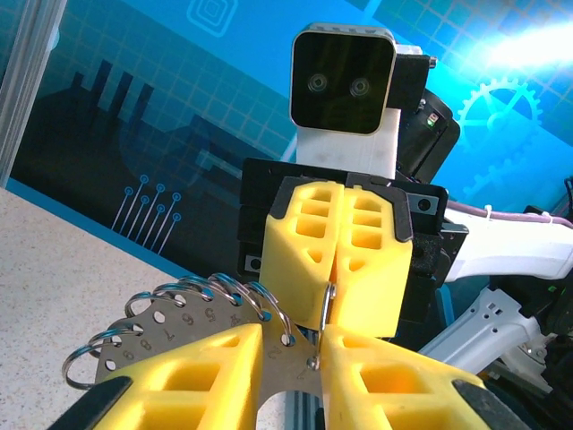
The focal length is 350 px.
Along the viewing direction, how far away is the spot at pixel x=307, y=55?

~150 millimeters

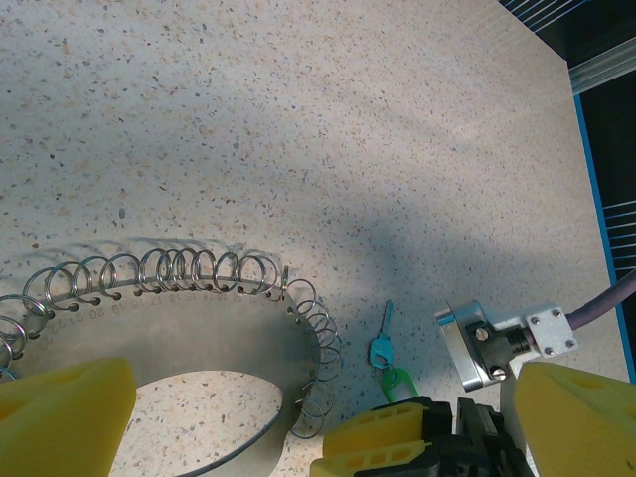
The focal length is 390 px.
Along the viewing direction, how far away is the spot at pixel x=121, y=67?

~220 millimeters

